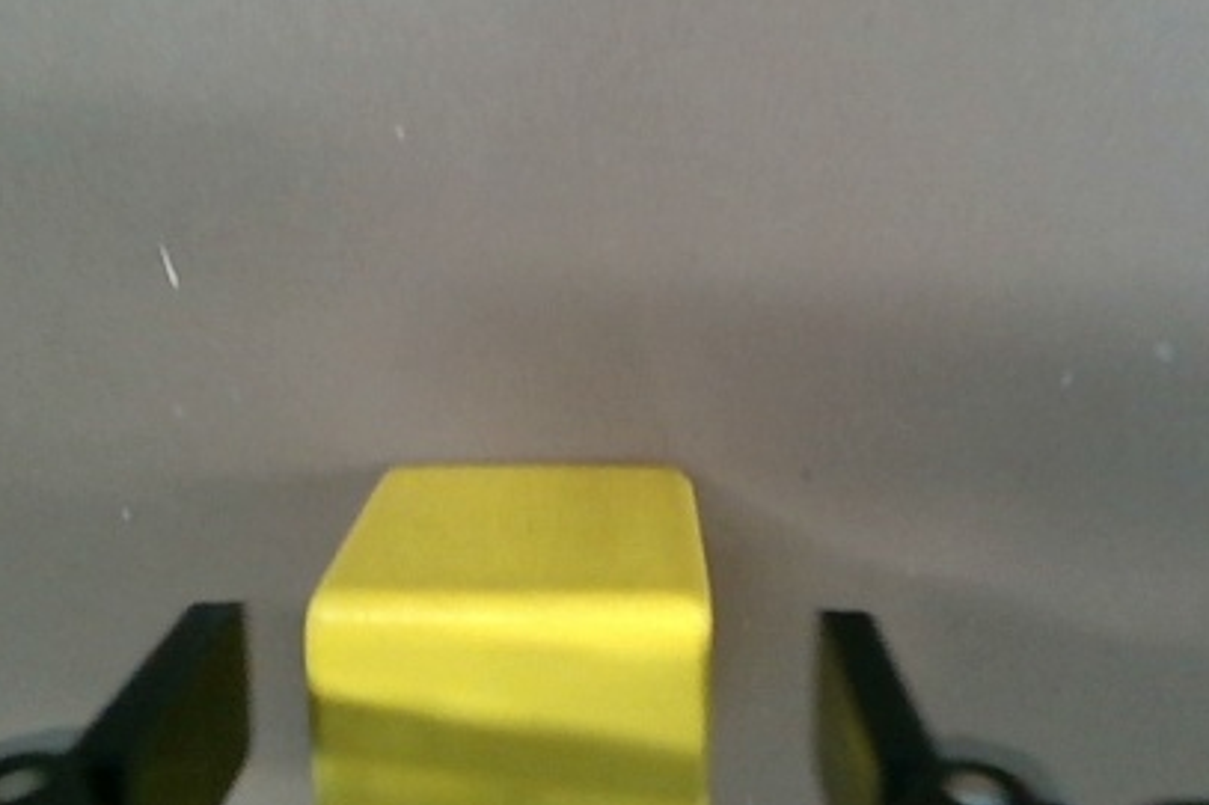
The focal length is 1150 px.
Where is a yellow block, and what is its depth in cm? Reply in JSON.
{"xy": [515, 711], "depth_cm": 13.6}
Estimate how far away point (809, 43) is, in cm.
17.8
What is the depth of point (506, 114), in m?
0.18
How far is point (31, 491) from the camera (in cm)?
19.3
